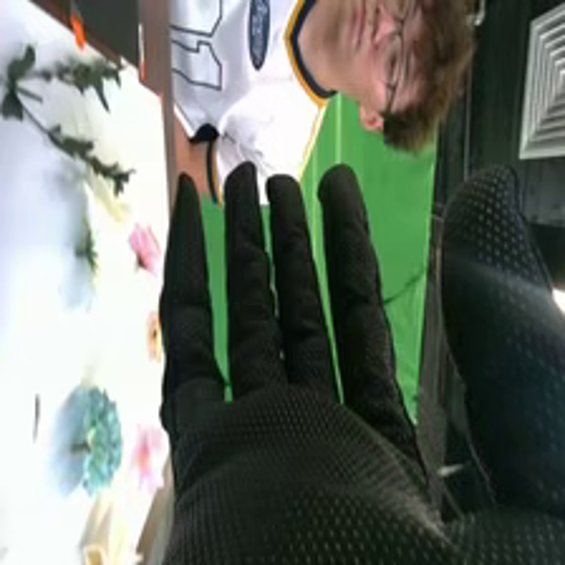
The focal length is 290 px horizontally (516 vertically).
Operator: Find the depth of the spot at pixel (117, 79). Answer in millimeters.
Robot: 281 millimeters
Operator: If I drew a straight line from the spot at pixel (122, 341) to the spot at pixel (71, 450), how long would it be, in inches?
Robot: 3.1 inches
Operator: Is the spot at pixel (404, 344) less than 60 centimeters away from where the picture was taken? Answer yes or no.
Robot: no
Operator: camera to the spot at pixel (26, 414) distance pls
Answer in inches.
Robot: 6.8 inches
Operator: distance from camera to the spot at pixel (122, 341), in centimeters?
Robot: 27.7 centimeters
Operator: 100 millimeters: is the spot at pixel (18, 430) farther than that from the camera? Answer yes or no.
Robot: yes
